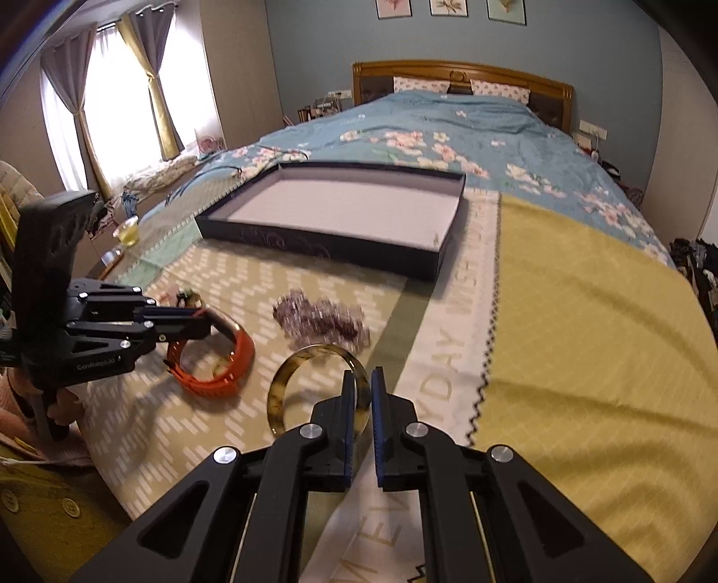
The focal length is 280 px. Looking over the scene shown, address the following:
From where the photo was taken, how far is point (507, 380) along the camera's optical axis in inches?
5.89

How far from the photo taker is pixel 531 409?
0.133 metres

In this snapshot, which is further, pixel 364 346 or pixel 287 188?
pixel 287 188

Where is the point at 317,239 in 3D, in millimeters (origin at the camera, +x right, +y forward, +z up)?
(-37, 234, 62)

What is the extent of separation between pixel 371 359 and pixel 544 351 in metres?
0.121

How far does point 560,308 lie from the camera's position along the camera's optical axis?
0.183 meters

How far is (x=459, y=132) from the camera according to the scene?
2.989ft

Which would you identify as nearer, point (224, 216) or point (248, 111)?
point (224, 216)

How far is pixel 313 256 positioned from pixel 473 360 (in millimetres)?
170

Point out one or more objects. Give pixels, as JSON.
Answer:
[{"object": "amber bangle", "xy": [278, 395]}, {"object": "watch band", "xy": [234, 363]}]

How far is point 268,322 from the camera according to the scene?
204 mm

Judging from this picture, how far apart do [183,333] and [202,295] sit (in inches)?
3.10

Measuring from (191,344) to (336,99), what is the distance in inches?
107.97

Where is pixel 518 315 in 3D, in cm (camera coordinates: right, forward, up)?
(11.9, 18.5, -0.3)

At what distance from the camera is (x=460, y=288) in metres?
0.210

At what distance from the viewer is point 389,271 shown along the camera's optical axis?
0.228 meters

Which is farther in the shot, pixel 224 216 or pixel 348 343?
pixel 224 216

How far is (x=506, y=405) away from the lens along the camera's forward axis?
0.138 meters
